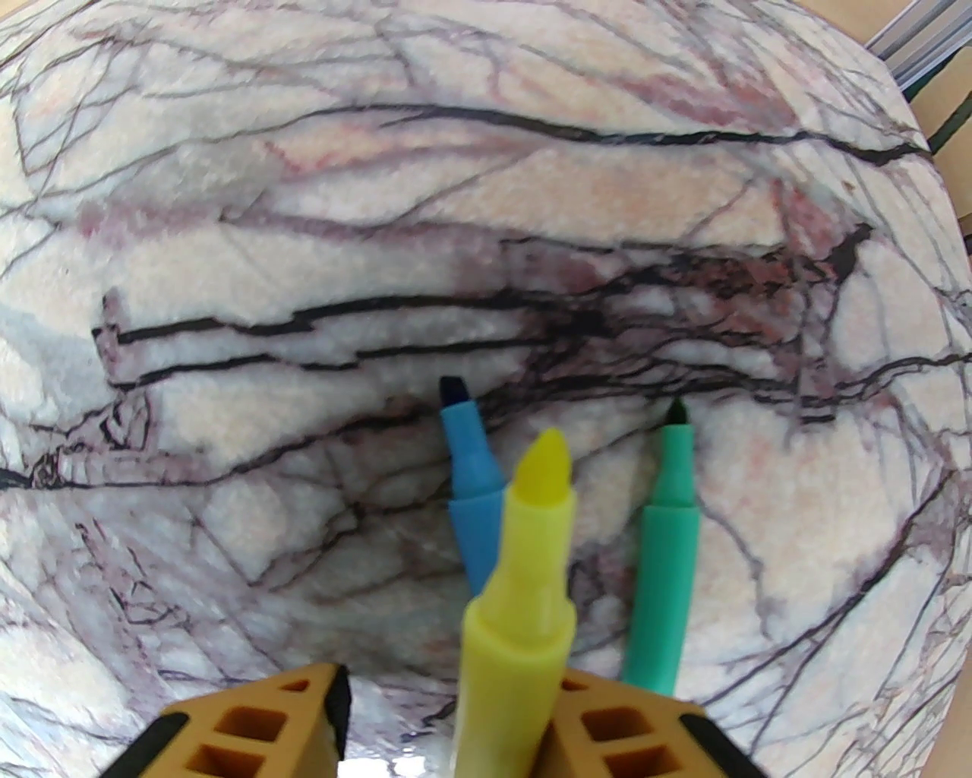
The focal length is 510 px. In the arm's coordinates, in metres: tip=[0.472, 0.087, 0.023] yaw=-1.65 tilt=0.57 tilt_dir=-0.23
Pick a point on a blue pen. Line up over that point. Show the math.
Blue pen: pixel (477, 479)
Going straight down, the gripper lands at: (438, 612)
Gap right in the picture: about 0.007 m
Gap up in the picture: about 0.033 m
Picture right, in the arm's axes = (cos(yaw), sin(yaw)) = (cos(-1.65), sin(-1.65)) = (-0.079, -0.997)
Picture up, in the arm's axes = (-sin(yaw), cos(yaw)) = (0.997, -0.079)
Move = gap right * picture right + gap up * picture up = 0.007 * (-0.079, -0.997) + 0.033 * (0.997, -0.079) = (0.032, -0.010) m
Target = tip + move = (0.472, 0.087) + (0.032, -0.010) = (0.504, 0.077) m
Length of the move = sqrt(0.032^2 + (-0.010)^2) = 0.034 m
Lined up before moving (within 0.02 m)? 0.034 >= 0.02, so no
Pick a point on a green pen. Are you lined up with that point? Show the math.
Green pen: pixel (670, 517)
Going straight down, the gripper lands at: (438, 612)
Gap right in the picture: about 0.053 m
Gap up in the picture: about 0.021 m
Picture right, in the arm's axes = (cos(yaw), sin(yaw)) = (cos(-1.65), sin(-1.65)) = (-0.079, -0.997)
Picture up, in the arm's axes = (-sin(yaw), cos(yaw)) = (0.997, -0.079)
Move = gap right * picture right + gap up * picture up = 0.053 * (-0.079, -0.997) + 0.021 * (0.997, -0.079) = (0.017, -0.054) m
Target = tip + move = (0.472, 0.087) + (0.017, -0.054) = (0.489, 0.033) m
Length of the move = sqrt(0.017^2 + (-0.054)^2) = 0.057 m
Lined up (within 0.02 m)? 0.057 >= 0.02, so no
